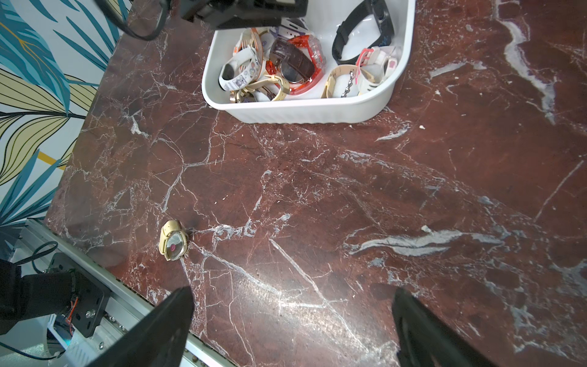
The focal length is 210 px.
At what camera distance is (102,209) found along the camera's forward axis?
41.1 cm

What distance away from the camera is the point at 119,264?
0.356 meters

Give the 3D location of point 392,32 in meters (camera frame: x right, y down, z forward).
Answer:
(0.118, -0.155, 0.233)

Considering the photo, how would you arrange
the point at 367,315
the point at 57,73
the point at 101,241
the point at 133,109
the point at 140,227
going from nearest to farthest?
the point at 367,315 < the point at 140,227 < the point at 101,241 < the point at 133,109 < the point at 57,73

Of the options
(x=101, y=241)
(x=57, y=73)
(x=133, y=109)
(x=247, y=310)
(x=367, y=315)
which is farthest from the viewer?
(x=57, y=73)

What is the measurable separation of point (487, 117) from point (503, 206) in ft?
0.267

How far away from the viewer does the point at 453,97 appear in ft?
0.716

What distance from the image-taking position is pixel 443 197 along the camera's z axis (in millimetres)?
202

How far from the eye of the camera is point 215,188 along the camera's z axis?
31.3cm

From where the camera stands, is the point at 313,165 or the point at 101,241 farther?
the point at 101,241

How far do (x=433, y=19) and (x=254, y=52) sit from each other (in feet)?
0.721

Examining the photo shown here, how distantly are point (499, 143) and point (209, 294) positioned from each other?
0.361 m

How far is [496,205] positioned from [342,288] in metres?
0.159

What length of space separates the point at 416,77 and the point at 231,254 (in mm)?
306

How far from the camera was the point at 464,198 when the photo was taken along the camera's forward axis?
19.6 cm

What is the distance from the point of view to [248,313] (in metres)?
0.251

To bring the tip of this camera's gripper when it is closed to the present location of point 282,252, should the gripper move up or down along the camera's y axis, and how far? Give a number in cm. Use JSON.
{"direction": "down", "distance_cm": 3.1}

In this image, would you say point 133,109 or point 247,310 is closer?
point 247,310

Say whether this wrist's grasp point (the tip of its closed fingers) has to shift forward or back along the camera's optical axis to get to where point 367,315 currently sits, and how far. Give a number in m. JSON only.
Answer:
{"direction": "forward", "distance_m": 0.109}

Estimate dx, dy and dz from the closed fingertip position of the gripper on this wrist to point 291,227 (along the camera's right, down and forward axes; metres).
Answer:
(0.004, 0.003, 0.159)

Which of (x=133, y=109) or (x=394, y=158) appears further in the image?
(x=133, y=109)

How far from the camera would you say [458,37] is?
230 mm

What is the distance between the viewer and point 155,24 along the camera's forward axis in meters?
0.499

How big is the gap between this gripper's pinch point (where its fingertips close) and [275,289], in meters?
0.166

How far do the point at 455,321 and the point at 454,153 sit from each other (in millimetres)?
144

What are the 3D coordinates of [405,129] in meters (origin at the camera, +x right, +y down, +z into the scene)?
(0.131, -0.053, 0.229)

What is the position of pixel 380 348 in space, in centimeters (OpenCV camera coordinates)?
(8.8, 14.8, 19.5)
